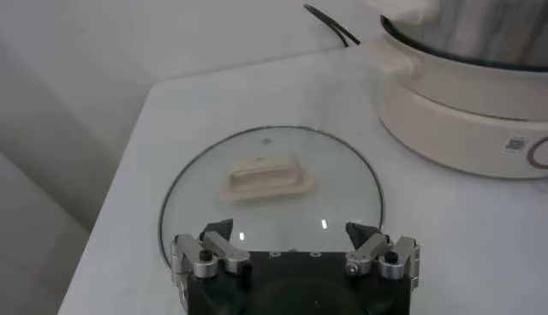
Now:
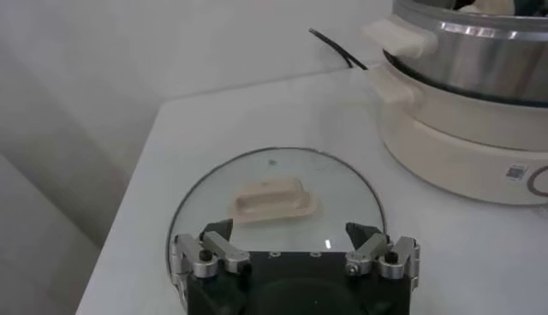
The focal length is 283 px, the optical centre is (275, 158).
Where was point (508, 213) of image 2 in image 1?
[506, 187]
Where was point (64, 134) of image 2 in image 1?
[50, 118]
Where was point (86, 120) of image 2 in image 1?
[73, 102]
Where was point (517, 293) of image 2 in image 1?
[515, 264]
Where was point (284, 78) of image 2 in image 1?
[278, 57]
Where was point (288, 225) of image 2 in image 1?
[283, 203]
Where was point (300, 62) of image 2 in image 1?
[295, 41]
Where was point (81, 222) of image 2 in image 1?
[73, 209]
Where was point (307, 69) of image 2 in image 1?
[302, 48]
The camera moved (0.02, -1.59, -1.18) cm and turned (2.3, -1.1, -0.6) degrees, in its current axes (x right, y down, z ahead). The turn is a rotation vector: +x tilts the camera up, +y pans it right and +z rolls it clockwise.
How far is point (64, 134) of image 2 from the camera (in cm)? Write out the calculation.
Same point in image 1: (50, 118)
Lens distortion: small
Corrected for the turn = (50, 118) rotated by (-2.3, 1.1, 0.6) degrees = (60, 128)
Disparity in y = 128 - 134 = -6 px, too small to triangulate
Estimated depth ≈ 67.9 cm
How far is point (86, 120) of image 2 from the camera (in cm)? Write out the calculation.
Same point in image 1: (73, 102)
Lens distortion: small
Corrected for the turn = (73, 102) rotated by (-2.3, 1.1, 0.6) degrees = (83, 112)
Disparity in y = 112 - 120 = -8 px, too small to triangulate
Estimated depth ≈ 66.2 cm
